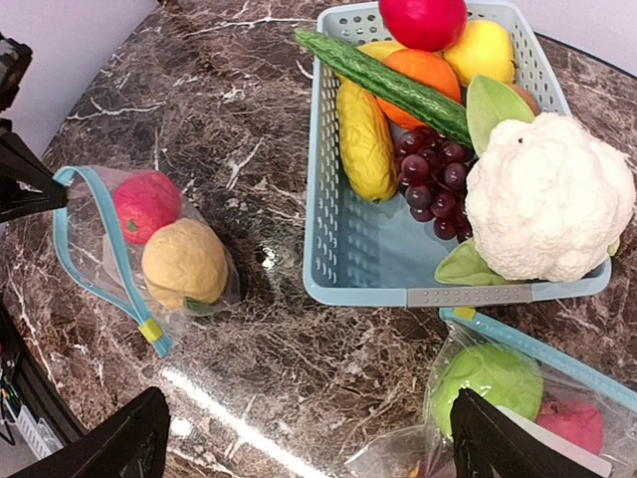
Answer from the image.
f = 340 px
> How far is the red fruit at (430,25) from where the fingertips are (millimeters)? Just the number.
286
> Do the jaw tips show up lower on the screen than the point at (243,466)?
no
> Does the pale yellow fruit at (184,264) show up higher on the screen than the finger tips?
yes
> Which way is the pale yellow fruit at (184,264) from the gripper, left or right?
left
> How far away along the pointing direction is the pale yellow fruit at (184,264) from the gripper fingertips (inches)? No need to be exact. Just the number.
6
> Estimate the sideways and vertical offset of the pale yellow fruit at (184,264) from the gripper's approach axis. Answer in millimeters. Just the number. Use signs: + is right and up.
(-94, -35)
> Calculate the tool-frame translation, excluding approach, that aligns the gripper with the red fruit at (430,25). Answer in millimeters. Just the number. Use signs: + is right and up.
(99, 147)
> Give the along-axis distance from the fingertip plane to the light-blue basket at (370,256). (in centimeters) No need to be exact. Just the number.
19
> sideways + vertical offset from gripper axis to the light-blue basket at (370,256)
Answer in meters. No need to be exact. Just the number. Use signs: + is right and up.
(0.05, -0.05)
